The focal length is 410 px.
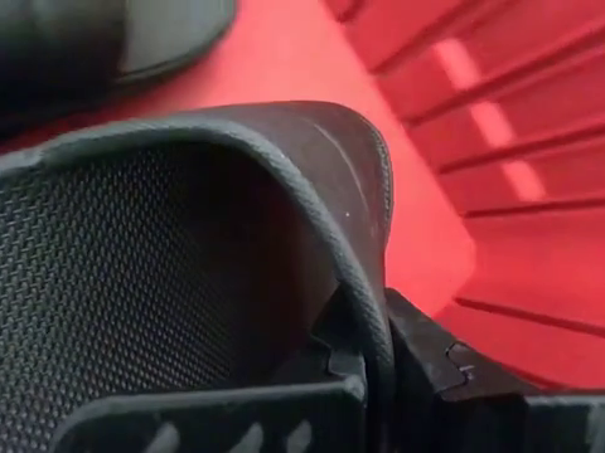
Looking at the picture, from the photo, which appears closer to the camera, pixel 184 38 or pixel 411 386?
pixel 411 386

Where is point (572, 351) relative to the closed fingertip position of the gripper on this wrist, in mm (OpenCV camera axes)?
(87, 29, 41)

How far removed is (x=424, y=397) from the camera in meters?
0.063

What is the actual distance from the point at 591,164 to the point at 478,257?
0.314ft

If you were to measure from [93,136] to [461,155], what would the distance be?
186mm

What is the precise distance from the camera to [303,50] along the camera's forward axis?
22.2 cm

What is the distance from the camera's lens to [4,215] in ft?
0.308

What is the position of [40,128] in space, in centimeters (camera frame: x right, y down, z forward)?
(-10.9, -4.1, 17.9)

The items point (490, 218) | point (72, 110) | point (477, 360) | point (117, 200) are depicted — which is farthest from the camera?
point (490, 218)

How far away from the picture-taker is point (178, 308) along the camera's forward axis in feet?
0.390

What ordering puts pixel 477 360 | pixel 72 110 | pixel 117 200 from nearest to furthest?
1. pixel 477 360
2. pixel 117 200
3. pixel 72 110

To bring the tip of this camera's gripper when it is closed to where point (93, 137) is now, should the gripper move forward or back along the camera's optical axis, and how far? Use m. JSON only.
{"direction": "back", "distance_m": 0.039}

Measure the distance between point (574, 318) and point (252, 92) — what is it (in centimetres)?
18.3

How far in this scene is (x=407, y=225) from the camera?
0.775 ft

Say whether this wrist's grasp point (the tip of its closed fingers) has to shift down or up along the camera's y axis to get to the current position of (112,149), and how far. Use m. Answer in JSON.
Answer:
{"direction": "up", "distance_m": 0.033}

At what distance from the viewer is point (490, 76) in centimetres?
16.6

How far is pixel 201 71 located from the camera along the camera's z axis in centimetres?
20.6

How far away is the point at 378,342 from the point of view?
6.8 cm

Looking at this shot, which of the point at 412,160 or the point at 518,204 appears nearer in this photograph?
the point at 518,204

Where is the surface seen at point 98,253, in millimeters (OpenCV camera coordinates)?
(-51, 7, 106)

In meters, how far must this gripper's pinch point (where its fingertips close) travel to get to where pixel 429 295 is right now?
0.141

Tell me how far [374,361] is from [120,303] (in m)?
0.072

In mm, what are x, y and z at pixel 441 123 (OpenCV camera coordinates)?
(73, -54, 208)

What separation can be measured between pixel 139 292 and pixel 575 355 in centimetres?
15.6

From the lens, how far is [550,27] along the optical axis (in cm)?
13.4

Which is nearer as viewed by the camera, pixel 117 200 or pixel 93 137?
pixel 93 137
